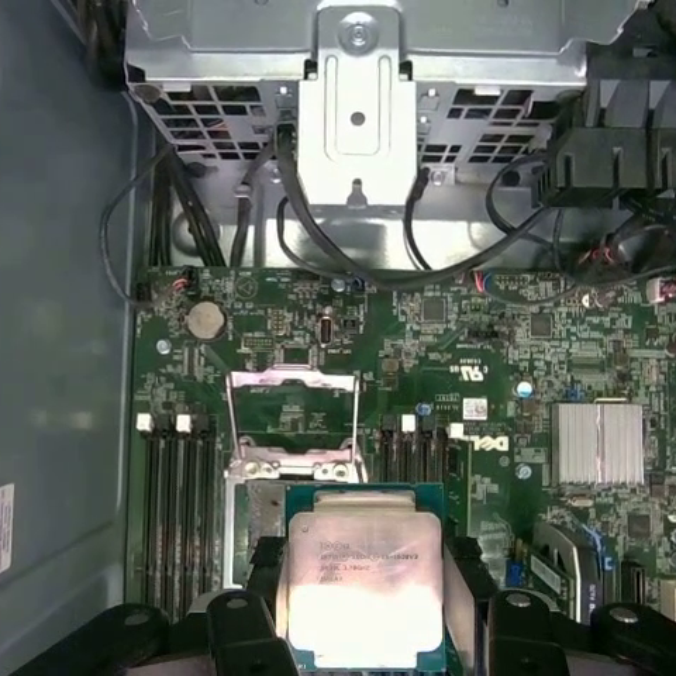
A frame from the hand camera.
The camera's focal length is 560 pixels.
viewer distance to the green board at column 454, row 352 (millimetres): 301
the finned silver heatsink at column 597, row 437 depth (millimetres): 288
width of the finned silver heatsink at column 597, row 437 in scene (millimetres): 47
